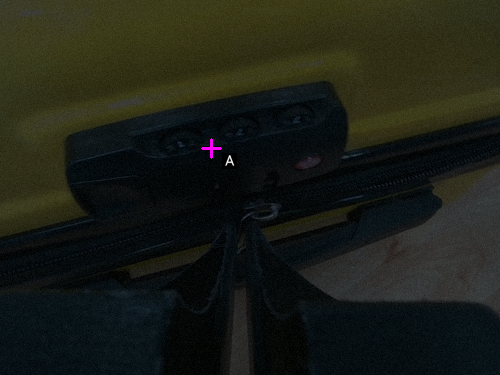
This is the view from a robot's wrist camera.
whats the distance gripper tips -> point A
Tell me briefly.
Point A is 0.066 m away.

